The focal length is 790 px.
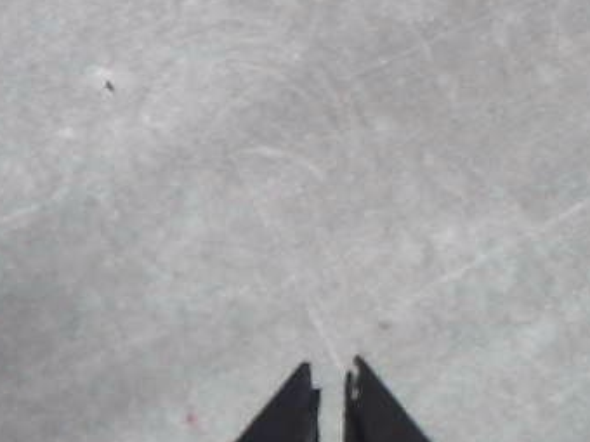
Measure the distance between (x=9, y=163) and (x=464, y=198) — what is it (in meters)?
0.154

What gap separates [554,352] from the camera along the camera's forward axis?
0.274 m

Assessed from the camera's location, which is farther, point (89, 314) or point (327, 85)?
point (327, 85)

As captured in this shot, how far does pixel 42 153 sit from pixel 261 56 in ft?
0.268

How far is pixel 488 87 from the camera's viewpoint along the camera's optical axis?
29.5 centimetres

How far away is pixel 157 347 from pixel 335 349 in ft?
0.188

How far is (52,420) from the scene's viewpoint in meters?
0.240

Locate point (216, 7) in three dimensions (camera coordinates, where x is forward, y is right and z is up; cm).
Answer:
(28.2, -2.8, 7.6)

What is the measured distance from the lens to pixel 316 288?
0.866 ft

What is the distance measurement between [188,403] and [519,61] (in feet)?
0.577

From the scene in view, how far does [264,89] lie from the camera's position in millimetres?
278

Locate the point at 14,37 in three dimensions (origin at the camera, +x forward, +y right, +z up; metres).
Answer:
(0.266, -0.093, 0.061)

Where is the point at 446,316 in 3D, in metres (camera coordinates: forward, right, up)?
(0.270, 0.052, -0.033)

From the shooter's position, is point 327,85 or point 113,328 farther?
point 327,85

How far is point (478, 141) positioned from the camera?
28.8 centimetres

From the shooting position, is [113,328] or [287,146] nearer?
[113,328]

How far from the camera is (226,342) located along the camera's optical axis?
254 millimetres

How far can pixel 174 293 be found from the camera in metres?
0.255

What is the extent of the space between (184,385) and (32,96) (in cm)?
10.7

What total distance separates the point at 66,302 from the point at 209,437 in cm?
6.1

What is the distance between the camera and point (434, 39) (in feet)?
0.969
